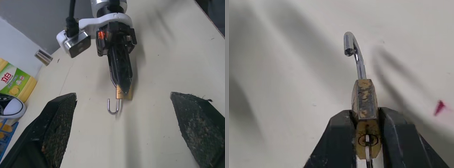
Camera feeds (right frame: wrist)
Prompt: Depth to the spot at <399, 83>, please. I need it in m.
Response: 0.123 metres

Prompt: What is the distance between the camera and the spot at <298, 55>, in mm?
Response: 173 millimetres

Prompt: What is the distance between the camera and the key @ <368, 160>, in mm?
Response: 94 millimetres

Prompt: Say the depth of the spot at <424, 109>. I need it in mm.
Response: 111 millimetres

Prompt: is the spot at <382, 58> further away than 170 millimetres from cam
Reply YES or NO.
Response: NO

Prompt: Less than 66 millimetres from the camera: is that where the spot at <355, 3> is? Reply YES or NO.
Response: NO

